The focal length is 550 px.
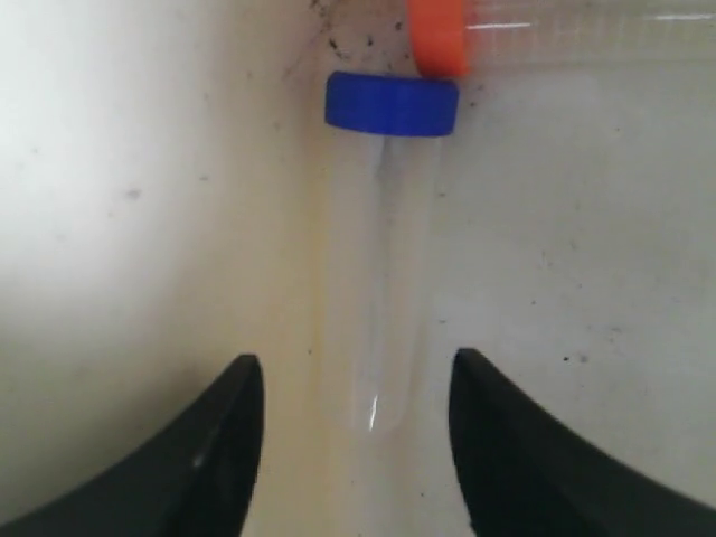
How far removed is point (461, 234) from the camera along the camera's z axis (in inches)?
6.60

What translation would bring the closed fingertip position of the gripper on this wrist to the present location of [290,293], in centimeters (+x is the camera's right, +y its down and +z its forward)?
(-1.9, -1.7, 4.2)

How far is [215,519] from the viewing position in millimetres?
86

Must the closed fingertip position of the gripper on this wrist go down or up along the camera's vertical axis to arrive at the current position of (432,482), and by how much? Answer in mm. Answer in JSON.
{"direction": "down", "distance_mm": 49}

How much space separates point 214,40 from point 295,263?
6.7 cm

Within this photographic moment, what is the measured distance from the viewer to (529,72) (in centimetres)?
15.2

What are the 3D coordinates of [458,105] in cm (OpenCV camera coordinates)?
(2.9, -4.0, 16.0)

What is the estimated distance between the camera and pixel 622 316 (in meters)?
0.16

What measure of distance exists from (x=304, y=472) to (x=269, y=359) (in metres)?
0.05

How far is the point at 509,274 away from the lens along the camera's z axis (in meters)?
0.17

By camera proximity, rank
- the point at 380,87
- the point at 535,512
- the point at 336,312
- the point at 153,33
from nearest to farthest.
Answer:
the point at 535,512 → the point at 153,33 → the point at 380,87 → the point at 336,312

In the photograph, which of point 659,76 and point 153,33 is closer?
point 153,33

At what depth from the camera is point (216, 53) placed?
0.395 ft

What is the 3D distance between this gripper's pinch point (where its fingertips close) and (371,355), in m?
0.07

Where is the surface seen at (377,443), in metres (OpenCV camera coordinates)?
(0.007, 0.069, 0.191)

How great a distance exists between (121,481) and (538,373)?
13.0 centimetres

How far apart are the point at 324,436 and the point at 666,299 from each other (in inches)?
4.58

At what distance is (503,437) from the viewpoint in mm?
86

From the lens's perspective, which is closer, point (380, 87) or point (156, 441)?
point (156, 441)

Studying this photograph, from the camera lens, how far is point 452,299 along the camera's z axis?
0.17m

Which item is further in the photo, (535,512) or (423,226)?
(423,226)

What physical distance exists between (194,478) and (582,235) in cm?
12.3

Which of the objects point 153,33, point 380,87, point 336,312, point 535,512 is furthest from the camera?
point 336,312

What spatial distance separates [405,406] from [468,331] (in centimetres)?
3.5

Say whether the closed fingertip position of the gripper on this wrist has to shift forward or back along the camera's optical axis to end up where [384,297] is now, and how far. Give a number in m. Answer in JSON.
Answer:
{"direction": "forward", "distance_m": 0.059}

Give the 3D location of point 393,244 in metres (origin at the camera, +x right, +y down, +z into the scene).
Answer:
(0.012, 0.000, 0.175)

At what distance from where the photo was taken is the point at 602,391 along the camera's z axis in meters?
0.16
